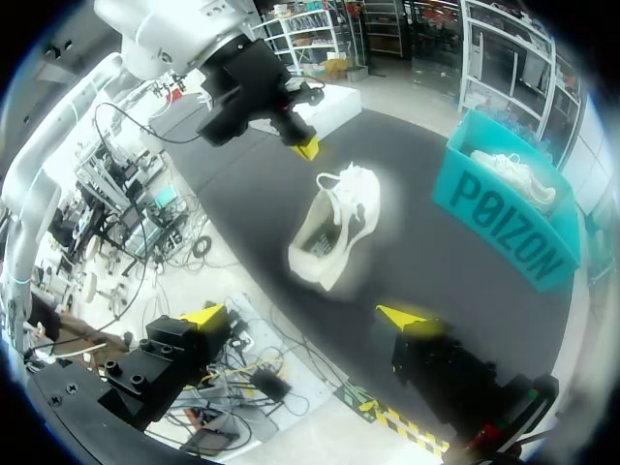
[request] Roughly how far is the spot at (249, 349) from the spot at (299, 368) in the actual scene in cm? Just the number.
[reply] 28.2
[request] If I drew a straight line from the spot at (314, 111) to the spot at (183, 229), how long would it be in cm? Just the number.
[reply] 167.7
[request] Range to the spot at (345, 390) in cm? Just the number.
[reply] 81.4
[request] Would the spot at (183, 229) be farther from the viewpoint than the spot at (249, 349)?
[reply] Yes.
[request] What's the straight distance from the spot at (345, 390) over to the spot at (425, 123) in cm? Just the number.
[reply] 249.3
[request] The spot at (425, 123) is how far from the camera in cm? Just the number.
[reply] 171.1
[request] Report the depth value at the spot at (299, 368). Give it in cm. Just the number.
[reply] 84.9
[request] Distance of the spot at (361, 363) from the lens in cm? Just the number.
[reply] 29.0
